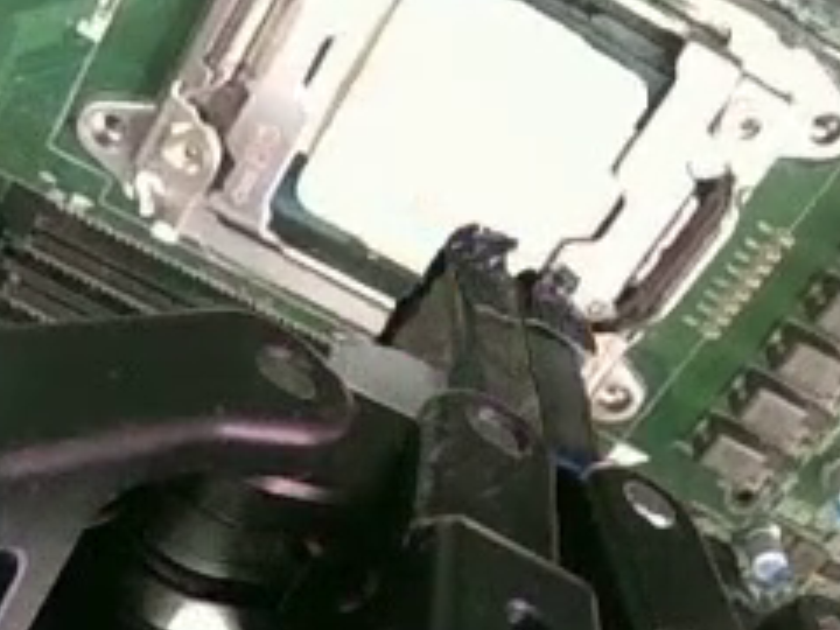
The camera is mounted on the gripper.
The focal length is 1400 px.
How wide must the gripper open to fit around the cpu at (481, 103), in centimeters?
4.3
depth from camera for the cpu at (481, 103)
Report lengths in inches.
7.9
